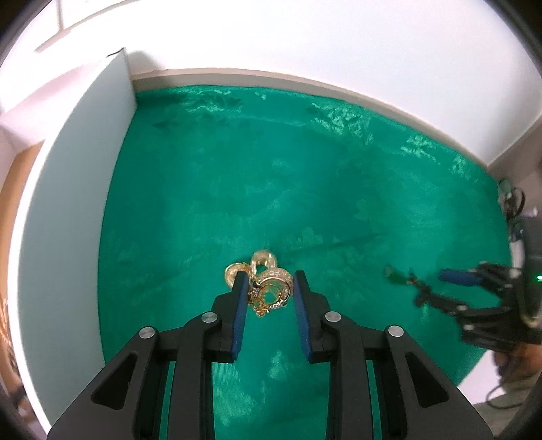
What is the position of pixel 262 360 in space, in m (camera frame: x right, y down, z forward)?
(-0.005, 0.105, 0.136)

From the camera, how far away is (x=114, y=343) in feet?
0.378

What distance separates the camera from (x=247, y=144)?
20.8 cm

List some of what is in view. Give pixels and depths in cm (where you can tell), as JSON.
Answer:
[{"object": "gold jewelry", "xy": [269, 288], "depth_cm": 11.3}, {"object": "green cloth", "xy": [305, 176], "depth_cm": 20.6}, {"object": "white box", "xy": [78, 189]}]

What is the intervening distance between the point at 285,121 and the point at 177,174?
0.142m

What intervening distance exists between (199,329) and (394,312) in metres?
0.188

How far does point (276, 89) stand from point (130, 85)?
0.664ft

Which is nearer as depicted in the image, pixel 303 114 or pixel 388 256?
pixel 388 256

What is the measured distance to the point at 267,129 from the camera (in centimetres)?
22.2

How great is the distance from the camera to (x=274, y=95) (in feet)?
0.765

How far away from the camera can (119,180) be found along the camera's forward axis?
0.167 m

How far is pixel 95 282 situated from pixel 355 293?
0.230m

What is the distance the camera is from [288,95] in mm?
236

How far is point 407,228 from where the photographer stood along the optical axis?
0.210m

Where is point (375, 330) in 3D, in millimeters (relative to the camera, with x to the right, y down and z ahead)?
(43, 43, 69)

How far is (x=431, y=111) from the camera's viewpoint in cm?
27.6

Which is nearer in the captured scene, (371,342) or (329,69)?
(371,342)

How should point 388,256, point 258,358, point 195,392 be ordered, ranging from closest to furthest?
point 195,392, point 258,358, point 388,256
